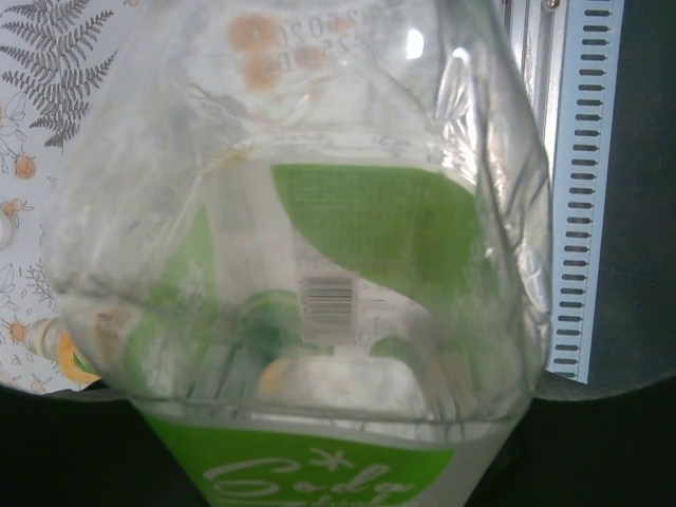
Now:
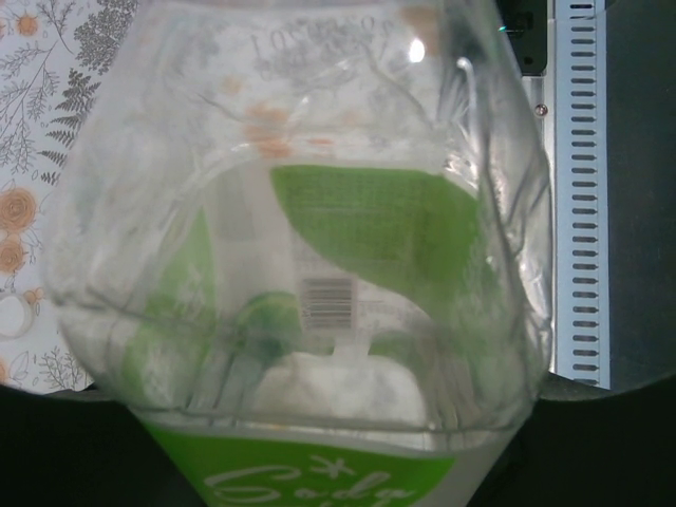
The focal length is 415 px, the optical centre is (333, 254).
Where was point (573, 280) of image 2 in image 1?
[569, 190]
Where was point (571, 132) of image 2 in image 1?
[583, 28]
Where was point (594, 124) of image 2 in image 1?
[609, 18]
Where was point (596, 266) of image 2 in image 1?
[594, 176]
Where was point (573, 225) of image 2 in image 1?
[574, 132]
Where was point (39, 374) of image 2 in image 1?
[26, 287]
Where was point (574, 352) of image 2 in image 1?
[564, 262]
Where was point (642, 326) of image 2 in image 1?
[634, 237]
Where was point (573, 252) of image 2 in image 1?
[572, 162]
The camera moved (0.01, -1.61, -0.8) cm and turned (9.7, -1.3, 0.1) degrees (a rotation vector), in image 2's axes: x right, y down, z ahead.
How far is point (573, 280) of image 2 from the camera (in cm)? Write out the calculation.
Same point in image 1: (569, 190)
Lens distortion: small
Corrected for the turn = (569, 190) rotated by (-9.7, 1.3, -0.1) degrees = (579, 260)
Parallax in y = 260 - 280 = -20 px
Pixels from centre = 260 - 254 = 6 px
Depth = (focal length * move down - pixels from centre * move ahead) / parallax = (415 * (-1.61) - 6 * (-0.8)) / (-20) = (-668.15 - (-4.8)) / (-20) = -663.35 / (-20) = 33.2 cm
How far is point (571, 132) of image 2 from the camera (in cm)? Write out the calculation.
Same point in image 1: (583, 28)
Lens distortion: small
Corrected for the turn = (583, 28) rotated by (-9.7, 1.3, -0.1) degrees = (577, 109)
Parallax in y = 109 - 132 = -23 px
Pixels from centre = 109 - 254 = -145 px
Depth = (focal length * move down - pixels from centre * move ahead) / parallax = (415 * (-1.61) - (-145) * (-0.8)) / (-23) = (-668.15 - 116) / (-23) = -784.15 / (-23) = 34.1 cm
